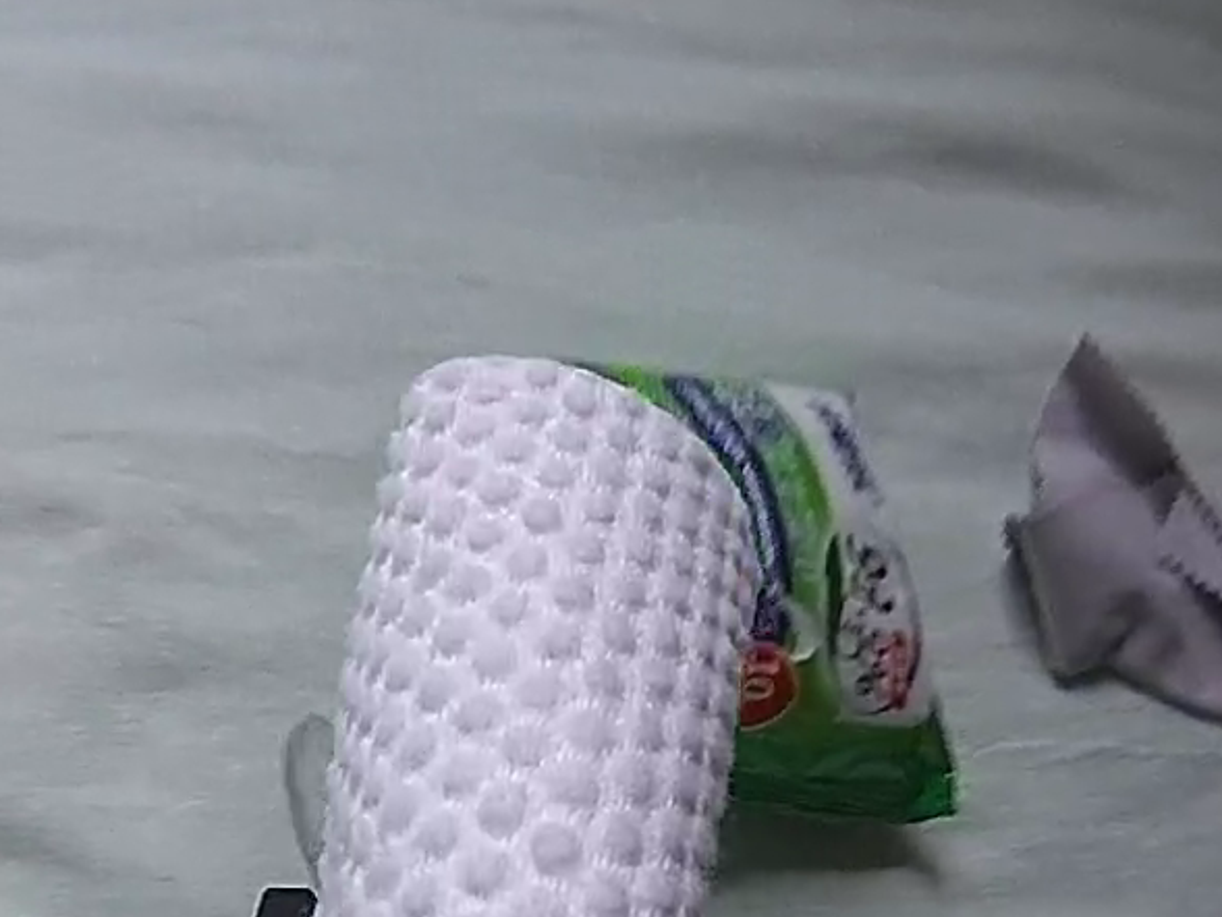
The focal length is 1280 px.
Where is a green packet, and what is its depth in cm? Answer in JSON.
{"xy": [839, 712], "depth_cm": 22.9}
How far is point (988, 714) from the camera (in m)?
0.270
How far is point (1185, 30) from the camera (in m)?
0.432
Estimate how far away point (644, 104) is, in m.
0.341
